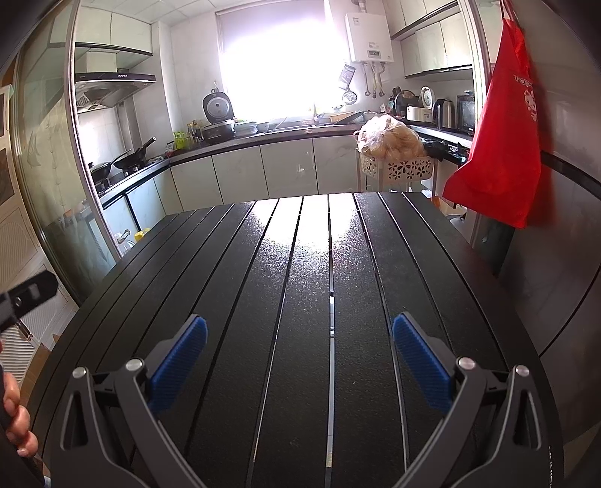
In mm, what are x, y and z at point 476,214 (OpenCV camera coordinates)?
(647, -132, 665)

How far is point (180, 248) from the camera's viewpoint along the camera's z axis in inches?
16.62

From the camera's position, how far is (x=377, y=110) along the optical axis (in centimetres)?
186.1

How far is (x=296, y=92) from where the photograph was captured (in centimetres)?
181.2

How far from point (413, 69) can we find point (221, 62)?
71.33 inches

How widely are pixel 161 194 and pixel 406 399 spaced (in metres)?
1.915

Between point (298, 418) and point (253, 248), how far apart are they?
0.282m

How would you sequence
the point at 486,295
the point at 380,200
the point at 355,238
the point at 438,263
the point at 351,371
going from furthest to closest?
1. the point at 380,200
2. the point at 355,238
3. the point at 438,263
4. the point at 486,295
5. the point at 351,371

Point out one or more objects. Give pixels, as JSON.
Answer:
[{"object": "wall heater", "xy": [370, 38]}, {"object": "red bag", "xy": [503, 123]}]

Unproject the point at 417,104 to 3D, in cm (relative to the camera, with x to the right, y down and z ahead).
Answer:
(102.0, -127.4, 154.9)

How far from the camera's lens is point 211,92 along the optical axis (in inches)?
68.48

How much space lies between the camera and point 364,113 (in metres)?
1.583

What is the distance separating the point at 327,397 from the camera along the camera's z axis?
169 mm

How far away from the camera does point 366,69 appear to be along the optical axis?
1630 mm

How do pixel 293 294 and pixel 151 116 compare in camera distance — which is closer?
pixel 293 294

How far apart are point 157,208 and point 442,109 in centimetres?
218.4

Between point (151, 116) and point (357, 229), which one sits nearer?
point (357, 229)

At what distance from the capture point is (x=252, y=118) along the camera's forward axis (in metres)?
1.947
